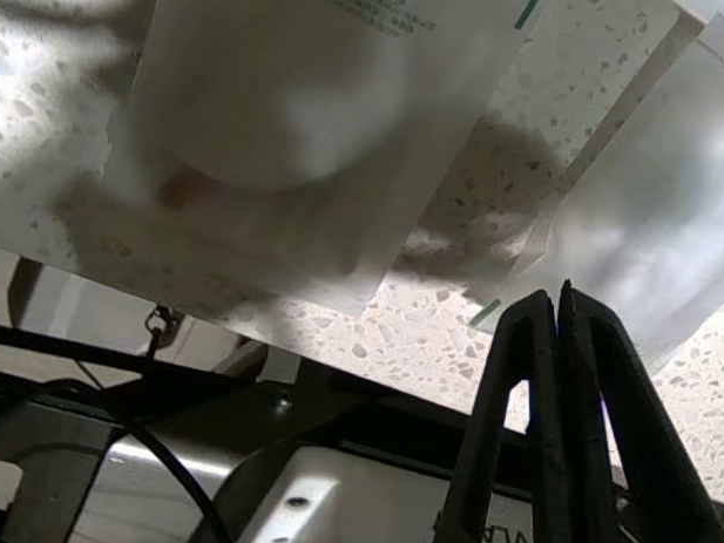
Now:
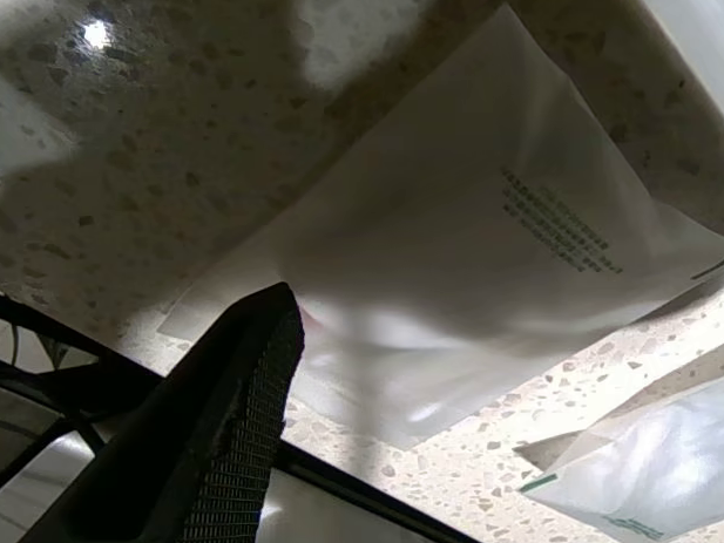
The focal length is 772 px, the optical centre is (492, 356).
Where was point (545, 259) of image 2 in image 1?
[361, 35]
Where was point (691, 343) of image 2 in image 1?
[574, 123]
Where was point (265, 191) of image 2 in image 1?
[124, 62]
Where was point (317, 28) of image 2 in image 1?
out of view
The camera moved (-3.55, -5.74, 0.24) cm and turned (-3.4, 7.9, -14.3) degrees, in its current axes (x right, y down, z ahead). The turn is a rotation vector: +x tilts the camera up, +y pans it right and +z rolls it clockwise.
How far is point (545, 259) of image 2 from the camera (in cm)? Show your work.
Match in image 1: (361, 35)
Lens distortion: small
With the camera's turn undone = (361, 35) rotated by (3.4, -7.9, 14.3) degrees = (339, -67)
Shift in y = -67 - 259 = -326 px
Pixels from centre = -67 - 356 = -423 px
Depth = (focal length * move down - pixels from centre * move ahead) / shift = (772 * (-5.74) - (-423) * 0.24) / (-326) = (-4431.28 - (-101.52)) / (-326) = -4329.76 / (-326) = 13.3 cm
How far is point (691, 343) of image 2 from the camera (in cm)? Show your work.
Match in image 1: (574, 123)
Lens distortion: small
With the camera's turn undone = (574, 123) rotated by (3.4, -7.9, 14.3) degrees = (530, 90)
Shift in y = 90 - 343 = -253 px
Pixels from centre = 90 - 356 = -266 px
Depth = (focal length * move down - pixels from centre * move ahead) / shift = (772 * (-5.74) - (-266) * 0.24) / (-253) = (-4431.28 - (-63.84)) / (-253) = -4367.44 / (-253) = 17.3 cm
